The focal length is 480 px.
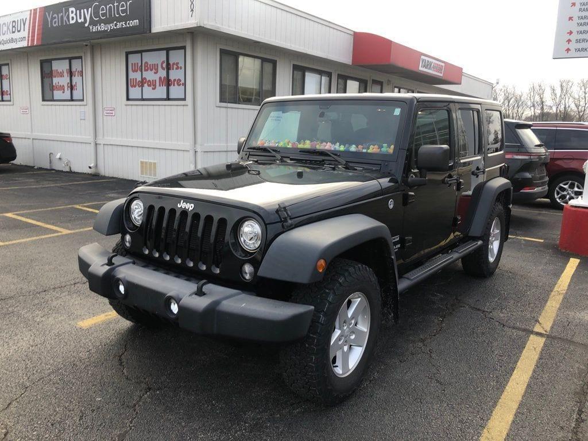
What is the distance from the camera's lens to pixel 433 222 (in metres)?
4.28

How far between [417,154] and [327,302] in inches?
65.4

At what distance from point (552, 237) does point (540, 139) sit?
3.68 m

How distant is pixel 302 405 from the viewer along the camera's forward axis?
9.61 ft

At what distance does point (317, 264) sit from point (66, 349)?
2.18 m

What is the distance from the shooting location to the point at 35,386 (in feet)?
10.0

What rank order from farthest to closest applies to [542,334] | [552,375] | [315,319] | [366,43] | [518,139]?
[366,43]
[518,139]
[542,334]
[552,375]
[315,319]

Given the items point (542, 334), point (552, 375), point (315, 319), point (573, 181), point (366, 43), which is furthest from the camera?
point (366, 43)

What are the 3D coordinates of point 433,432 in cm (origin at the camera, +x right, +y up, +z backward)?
(78, -119, -271)

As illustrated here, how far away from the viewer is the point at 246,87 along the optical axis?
11.8 metres

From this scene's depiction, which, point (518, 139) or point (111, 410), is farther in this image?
point (518, 139)

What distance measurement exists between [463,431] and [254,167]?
95.2 inches

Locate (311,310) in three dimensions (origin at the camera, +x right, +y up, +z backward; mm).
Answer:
(92, -470, -2527)

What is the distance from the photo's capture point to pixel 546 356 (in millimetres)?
3662

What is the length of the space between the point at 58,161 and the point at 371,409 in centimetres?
1414

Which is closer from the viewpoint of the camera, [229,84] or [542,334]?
[542,334]

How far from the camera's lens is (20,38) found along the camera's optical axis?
13.6m

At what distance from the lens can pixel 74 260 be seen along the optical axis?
18.6 feet

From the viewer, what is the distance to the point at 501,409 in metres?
2.96

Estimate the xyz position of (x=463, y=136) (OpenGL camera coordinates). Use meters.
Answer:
(1.67, 0.82, -4.75)

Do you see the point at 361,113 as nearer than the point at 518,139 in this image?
Yes

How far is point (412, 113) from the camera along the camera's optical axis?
379 centimetres

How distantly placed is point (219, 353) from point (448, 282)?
2901 millimetres
